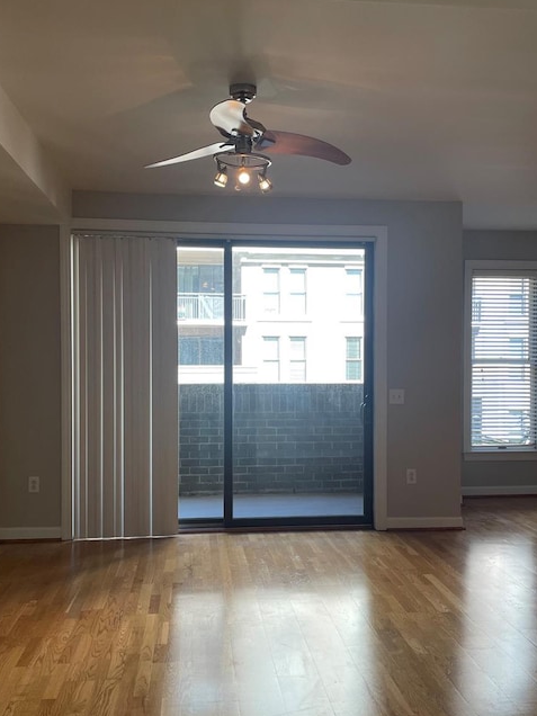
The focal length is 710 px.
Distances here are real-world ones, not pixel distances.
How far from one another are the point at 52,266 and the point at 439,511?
3.54 m

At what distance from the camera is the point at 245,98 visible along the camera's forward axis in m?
3.21

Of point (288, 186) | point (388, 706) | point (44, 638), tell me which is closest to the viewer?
point (388, 706)

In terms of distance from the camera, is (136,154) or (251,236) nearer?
(136,154)

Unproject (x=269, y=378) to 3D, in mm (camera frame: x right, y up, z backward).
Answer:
(9, -169, -5697)

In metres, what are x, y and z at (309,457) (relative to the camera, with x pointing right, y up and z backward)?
(0.33, -0.82, -5.79)

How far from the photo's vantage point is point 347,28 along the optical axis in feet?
8.89

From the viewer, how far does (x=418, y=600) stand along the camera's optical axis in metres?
3.84

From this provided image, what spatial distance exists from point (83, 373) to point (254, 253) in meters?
1.63

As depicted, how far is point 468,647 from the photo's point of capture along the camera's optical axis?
3190 millimetres

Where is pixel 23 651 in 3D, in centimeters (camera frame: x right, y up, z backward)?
(-111, -133, -319)

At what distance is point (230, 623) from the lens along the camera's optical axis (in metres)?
3.50

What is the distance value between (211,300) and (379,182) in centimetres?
158

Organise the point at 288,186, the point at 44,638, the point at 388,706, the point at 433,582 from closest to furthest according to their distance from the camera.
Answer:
the point at 388,706
the point at 44,638
the point at 433,582
the point at 288,186

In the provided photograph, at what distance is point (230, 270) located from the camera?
5616 mm

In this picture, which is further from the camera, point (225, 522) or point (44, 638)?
point (225, 522)

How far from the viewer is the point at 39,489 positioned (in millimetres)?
5224

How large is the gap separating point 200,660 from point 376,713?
841 mm

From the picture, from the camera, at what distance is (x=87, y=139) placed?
406 cm

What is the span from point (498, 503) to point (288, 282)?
9.73 ft

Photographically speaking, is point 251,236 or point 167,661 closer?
point 167,661

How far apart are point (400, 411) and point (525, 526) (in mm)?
1403

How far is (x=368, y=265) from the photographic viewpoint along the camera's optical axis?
574cm
